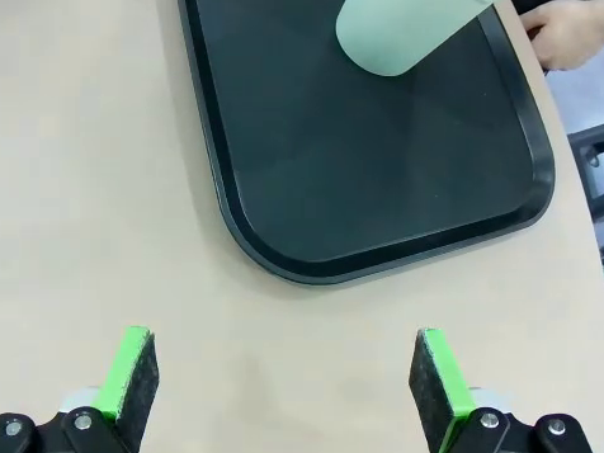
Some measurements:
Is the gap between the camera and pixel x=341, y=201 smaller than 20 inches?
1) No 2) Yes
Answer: 2)
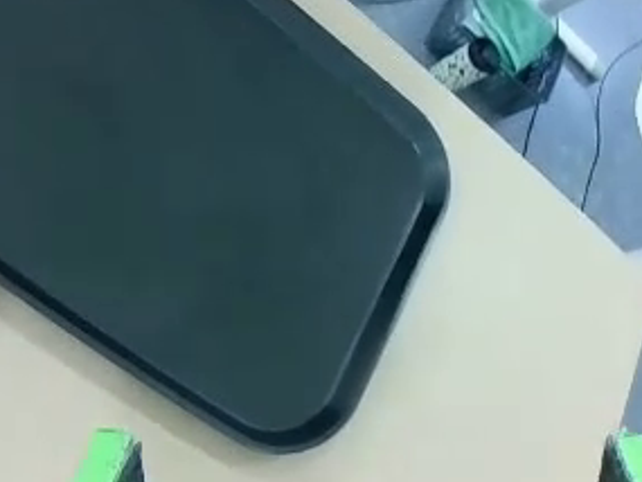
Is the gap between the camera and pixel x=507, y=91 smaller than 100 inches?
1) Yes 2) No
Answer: 1)
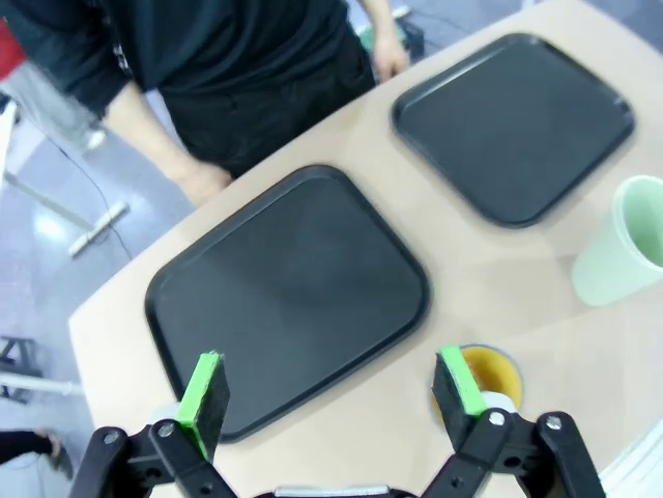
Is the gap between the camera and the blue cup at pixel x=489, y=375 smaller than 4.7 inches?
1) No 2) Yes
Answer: 1)
